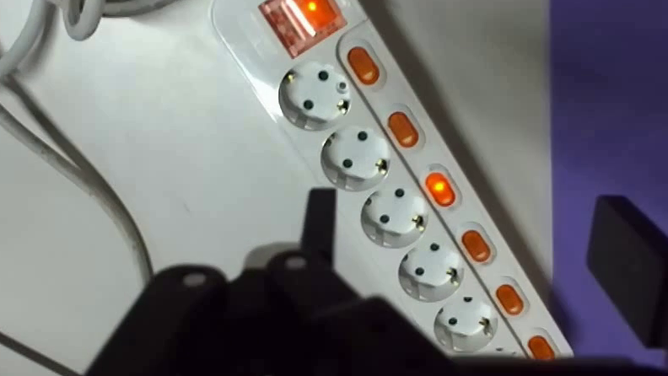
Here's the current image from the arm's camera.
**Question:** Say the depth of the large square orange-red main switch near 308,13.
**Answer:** 32.4 centimetres

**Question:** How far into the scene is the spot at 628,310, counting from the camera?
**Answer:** 14.4 centimetres

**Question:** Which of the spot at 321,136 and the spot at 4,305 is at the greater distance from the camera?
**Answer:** the spot at 4,305

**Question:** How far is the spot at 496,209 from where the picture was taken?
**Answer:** 39.2 centimetres

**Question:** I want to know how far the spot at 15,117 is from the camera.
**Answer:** 38.7 centimetres

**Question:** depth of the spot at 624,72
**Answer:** 35.4 centimetres

